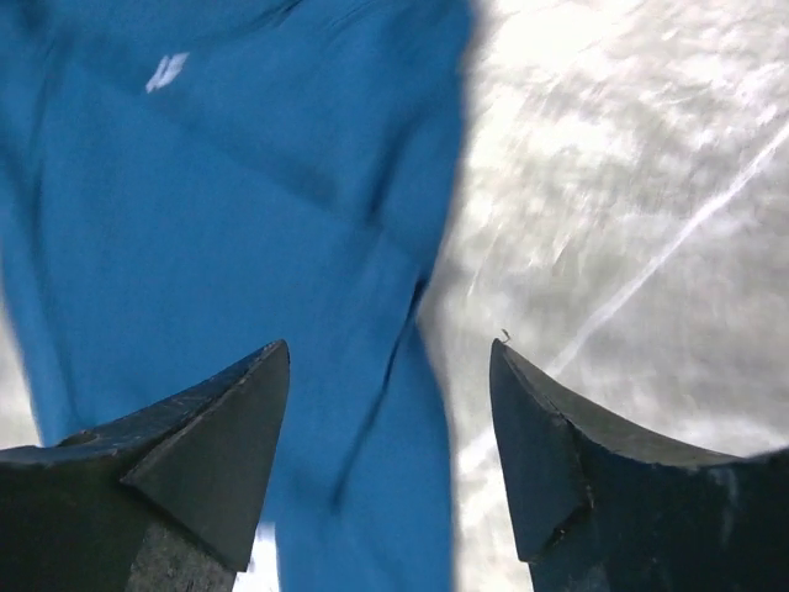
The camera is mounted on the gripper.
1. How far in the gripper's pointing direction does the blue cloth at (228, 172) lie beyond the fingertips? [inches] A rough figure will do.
4
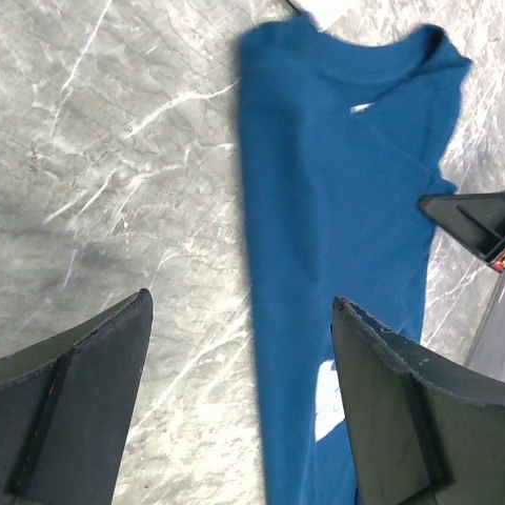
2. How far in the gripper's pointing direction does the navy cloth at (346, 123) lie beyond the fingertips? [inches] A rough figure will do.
7
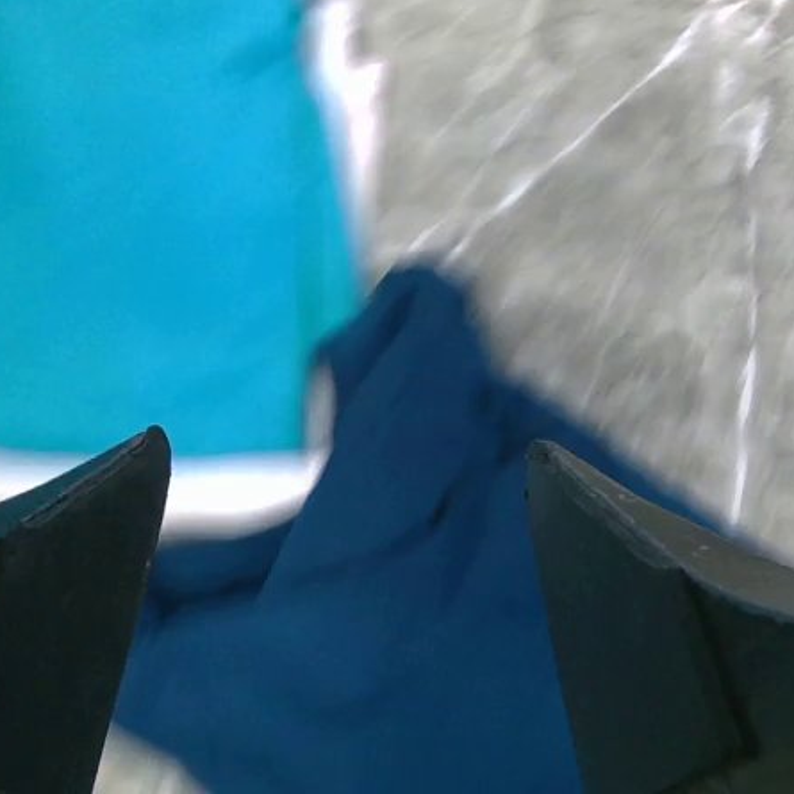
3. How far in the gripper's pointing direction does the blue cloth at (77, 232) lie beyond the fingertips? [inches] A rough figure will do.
5
